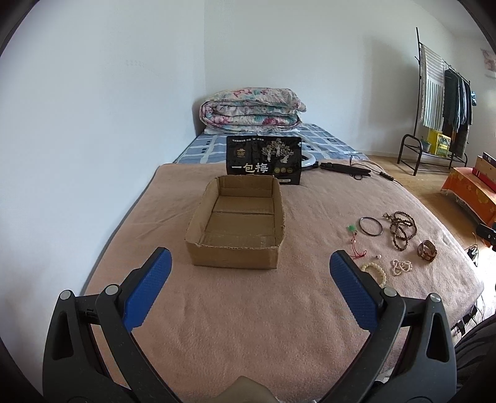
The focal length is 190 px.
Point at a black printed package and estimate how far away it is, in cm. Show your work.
Position in the image: (274, 156)
Edge pixels: (226, 158), (301, 160)
Size in pixels = √((301 - 226)² + (160 - 158)²) = 75 px
Real size ≈ 23.5 cm
Distance from the camera = focal length × real size / size in pixels = 190 × 23.5 / 75 = 59.5 cm
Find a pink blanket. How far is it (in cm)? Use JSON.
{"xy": [283, 328], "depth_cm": 23.2}
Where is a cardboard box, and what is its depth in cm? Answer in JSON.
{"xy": [236, 225], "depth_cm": 43.1}
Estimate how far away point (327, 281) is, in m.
0.296
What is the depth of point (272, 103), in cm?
119.1
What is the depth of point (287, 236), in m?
0.403
